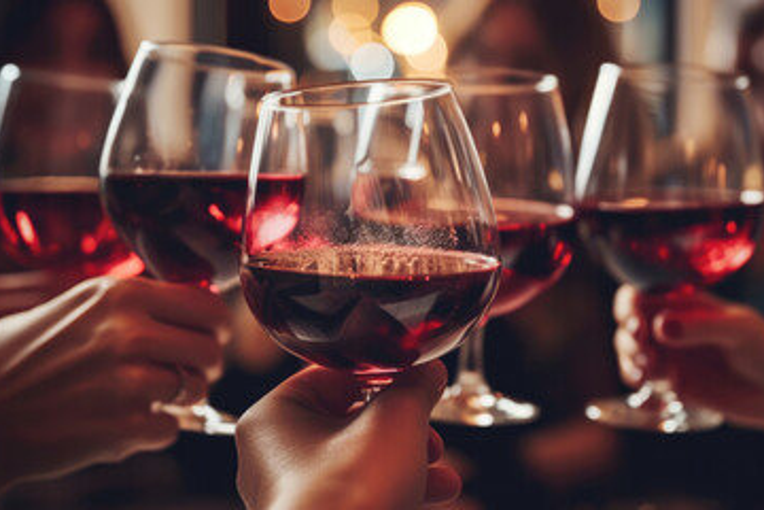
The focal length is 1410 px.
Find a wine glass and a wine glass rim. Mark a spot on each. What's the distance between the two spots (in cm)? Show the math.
Wine glass: at (185, 168), depth ≈ 66.8 cm
Wine glass rim: at (327, 105), depth ≈ 54.9 cm
Difference in the image plane ≈ 7.4 cm
Depth difference = 66.8 - 54.9 = 11.9 cm
Straight-line distance = √(difference in the image plane² + depth difference²) = √(7.4² + 11.9²) = 14.0 cm
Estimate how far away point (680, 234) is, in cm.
72.3
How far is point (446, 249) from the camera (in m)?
0.545
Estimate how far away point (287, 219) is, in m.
0.556
